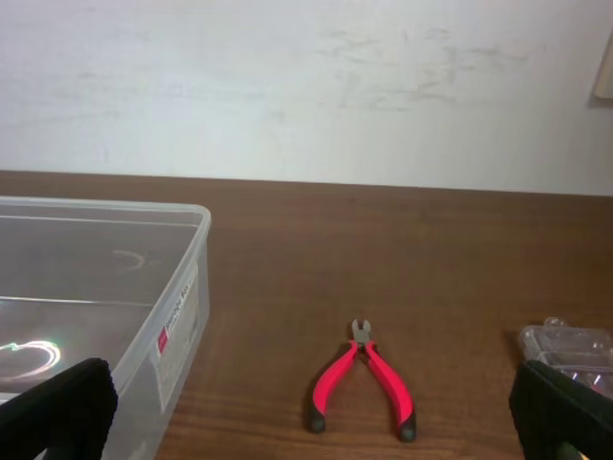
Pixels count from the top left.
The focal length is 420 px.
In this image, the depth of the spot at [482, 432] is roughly 271 millimeters.
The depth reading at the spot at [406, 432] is 265 millimeters.
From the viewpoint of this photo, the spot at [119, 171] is 648 millimeters away.
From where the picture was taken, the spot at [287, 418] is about 280 millimeters away.
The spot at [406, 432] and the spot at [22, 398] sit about 245 millimeters from each other.
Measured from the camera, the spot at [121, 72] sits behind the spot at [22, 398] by 505 millimeters.
